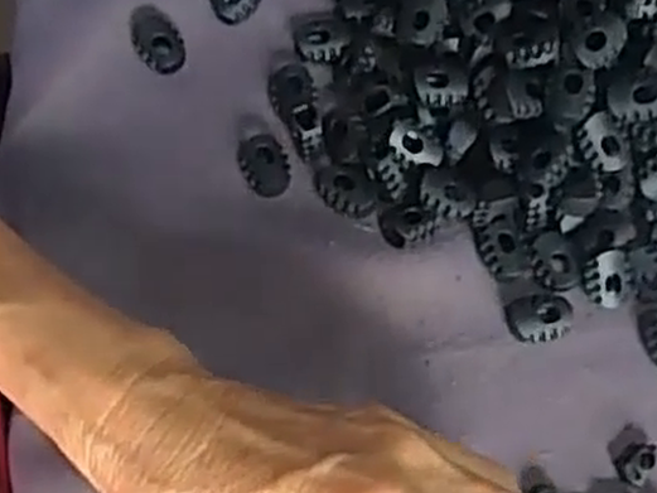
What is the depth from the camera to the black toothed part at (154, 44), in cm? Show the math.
Edges: (135, 8), (176, 71)
Real size across the line of sight ≈ 2.9 cm
Size in the image = sqrt((176 - 135)^2 + (71 - 8)^2) = 75 px
Focal length ≈ 970 px
Distance from the camera = focal length * real size / size in the image = 970 * 2.9 / 75 = 37.5 cm
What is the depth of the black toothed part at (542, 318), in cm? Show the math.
Edges: (505, 317), (573, 317)
Real size across the line of sight ≈ 2.4 cm
Size in the image = 573 - 505 = 68 px
Distance from the camera = focal length * real size / size in the image = 970 * 2.4 / 68 = 34.2 cm
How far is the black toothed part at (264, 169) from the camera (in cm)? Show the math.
Edges: (263, 133), (264, 197)
Real size across the line of sight ≈ 2.3 cm
Size in the image = sqrt((264 - 263)^2 + (197 - 133)^2) = 64 px
Distance from the camera = focal length * real size / size in the image = 970 * 2.3 / 64 = 34.9 cm
